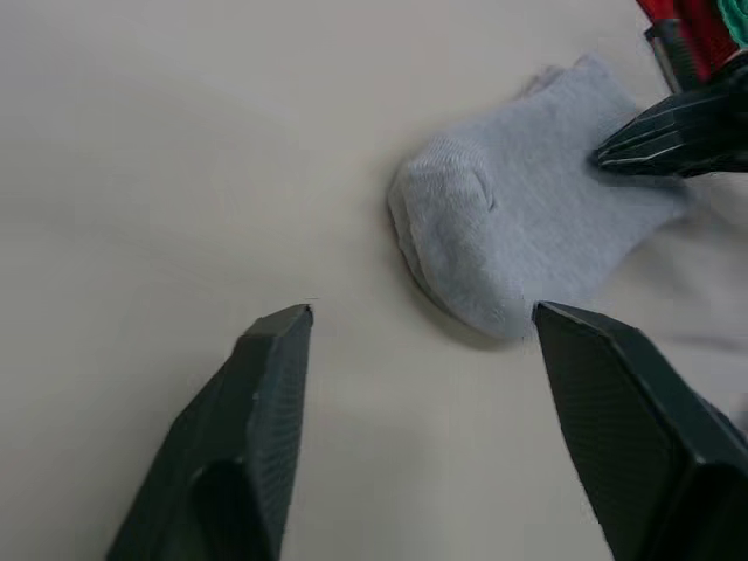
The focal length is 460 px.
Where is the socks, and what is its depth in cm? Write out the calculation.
Location: (526, 235)
Endpoints: (478, 115), (588, 297)
Apparent span = sqrt((588 - 478)^2 + (297 - 115)^2) = 213 px
True span: about 7.2 cm
Depth = focal length * true span / apparent span = 460 * 7.2 / 213 = 15.5 cm
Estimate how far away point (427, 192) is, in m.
0.13
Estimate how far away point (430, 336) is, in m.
0.13
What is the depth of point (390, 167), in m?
0.14
